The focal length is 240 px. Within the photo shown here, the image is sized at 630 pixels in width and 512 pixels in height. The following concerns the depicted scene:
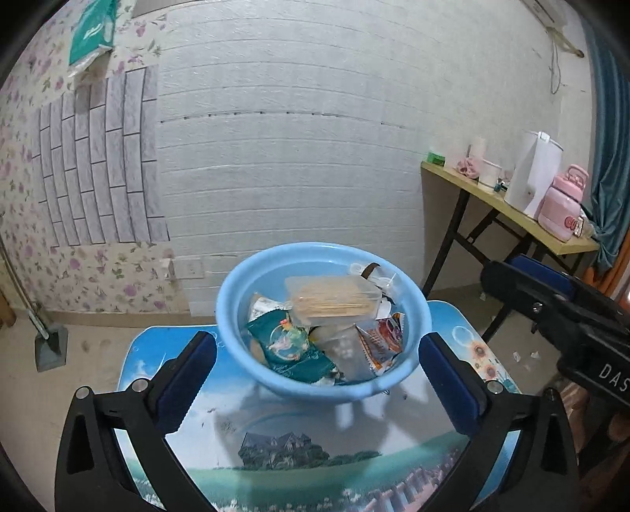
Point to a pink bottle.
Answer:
(563, 205)

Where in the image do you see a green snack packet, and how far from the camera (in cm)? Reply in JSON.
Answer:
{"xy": [288, 347], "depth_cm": 21.4}

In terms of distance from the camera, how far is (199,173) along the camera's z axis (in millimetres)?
631

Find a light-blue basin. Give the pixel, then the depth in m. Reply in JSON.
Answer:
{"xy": [236, 284], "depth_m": 0.292}

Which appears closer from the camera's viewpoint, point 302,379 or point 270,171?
point 302,379

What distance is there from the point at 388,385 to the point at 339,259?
226mm

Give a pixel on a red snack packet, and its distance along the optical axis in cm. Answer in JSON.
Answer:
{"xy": [384, 339], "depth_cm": 22.2}

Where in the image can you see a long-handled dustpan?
(47, 343)

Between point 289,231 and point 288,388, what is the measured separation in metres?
0.683

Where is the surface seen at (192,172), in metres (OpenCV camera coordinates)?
(-0.371, -0.275, 0.622)

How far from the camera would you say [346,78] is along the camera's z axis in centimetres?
55.9

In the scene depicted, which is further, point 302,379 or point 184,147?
point 184,147

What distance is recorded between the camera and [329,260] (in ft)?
1.248

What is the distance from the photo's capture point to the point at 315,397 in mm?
174

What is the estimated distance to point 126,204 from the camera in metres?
0.602

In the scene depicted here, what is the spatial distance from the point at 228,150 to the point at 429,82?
0.711 meters

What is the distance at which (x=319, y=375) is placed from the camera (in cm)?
20.4

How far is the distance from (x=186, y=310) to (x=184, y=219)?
1.385 feet

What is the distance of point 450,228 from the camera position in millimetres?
843

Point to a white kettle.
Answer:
(532,177)

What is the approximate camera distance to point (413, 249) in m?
1.009

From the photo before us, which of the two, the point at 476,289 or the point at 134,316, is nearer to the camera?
the point at 134,316

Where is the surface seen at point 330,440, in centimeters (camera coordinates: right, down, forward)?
(1.6, 19.5, 21.4)
